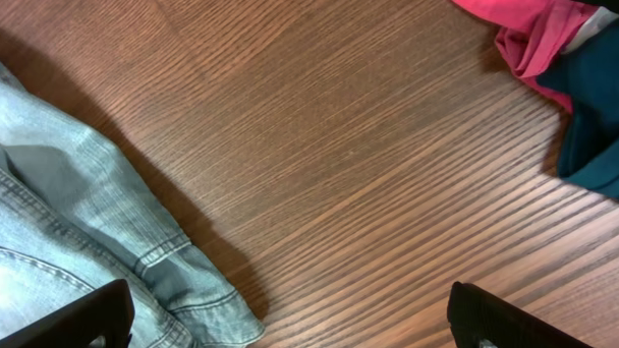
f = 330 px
can u tell if the denim at x=77, y=229 is left or right of gripper
a) left b) right
a
Estimate the camera's range to the denim at x=77, y=229.
a) 23.7 centimetres b) 16.7 centimetres c) 33.4 centimetres
a
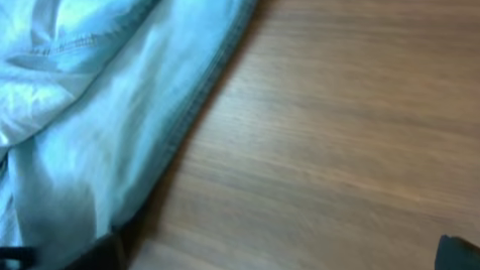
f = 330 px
can u tell if the denim at x=105, y=29 is left or right of gripper
a) left b) right
a
Estimate the camera's range to the denim at x=105, y=29.
a) 6.1 centimetres b) 28.3 centimetres c) 61.2 centimetres d) 13.1 centimetres
b
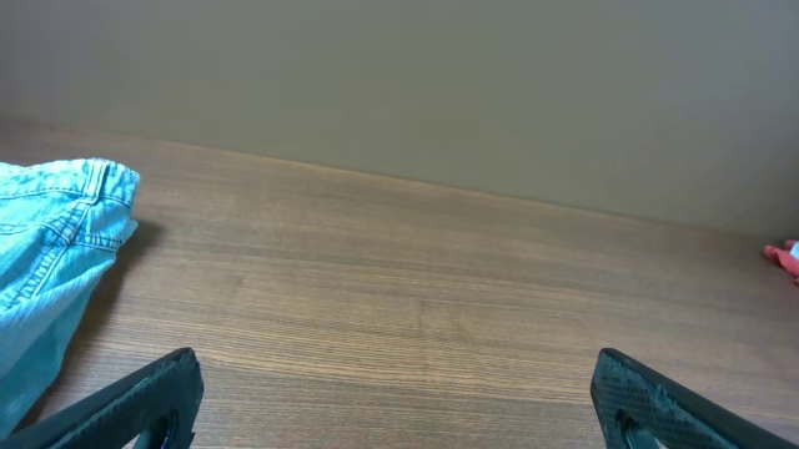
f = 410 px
can u tell if the denim at x=68, y=225 is left or right of gripper
a) right b) left
b
Estimate the camera's range to the denim at x=68, y=225.
a) 30.0 centimetres b) 15.6 centimetres
a
